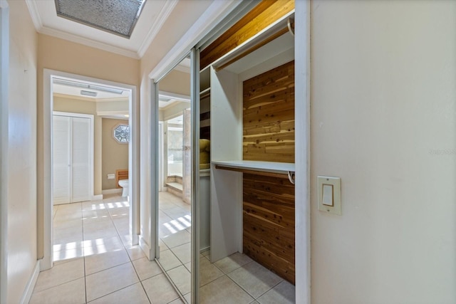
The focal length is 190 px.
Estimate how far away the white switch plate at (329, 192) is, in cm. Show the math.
Edges: (328, 176), (328, 212)
Real size: about 12.2 cm
Size in pixels = 212 - 176 = 36 px
Distance from the camera = focal length * real size / size in pixels = 190 * 12.2 / 36 = 64.4 cm
